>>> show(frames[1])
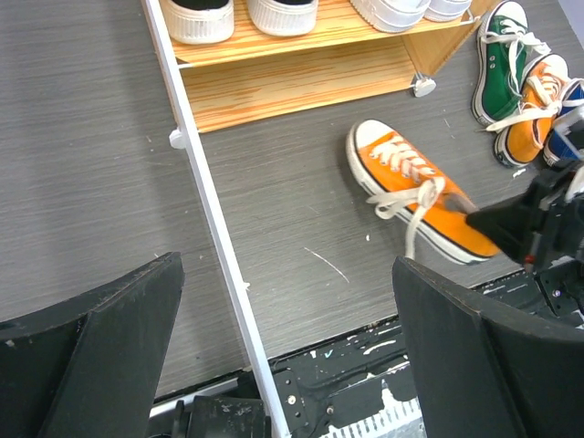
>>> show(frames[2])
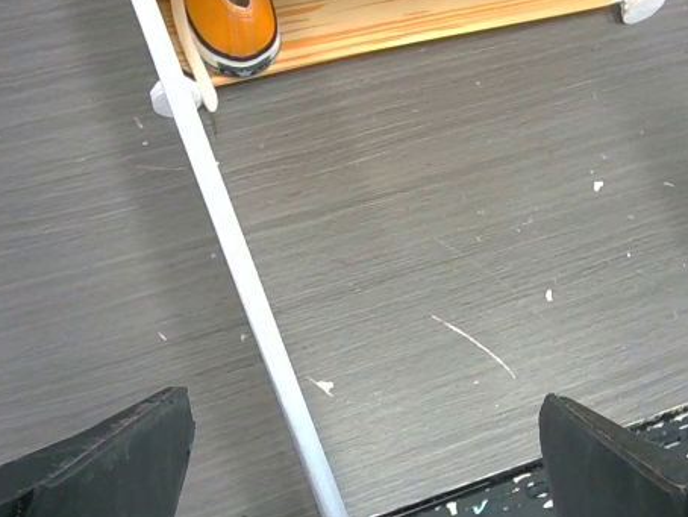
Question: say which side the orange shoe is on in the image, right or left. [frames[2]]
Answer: Left

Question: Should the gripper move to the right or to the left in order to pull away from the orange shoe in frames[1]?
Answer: Left

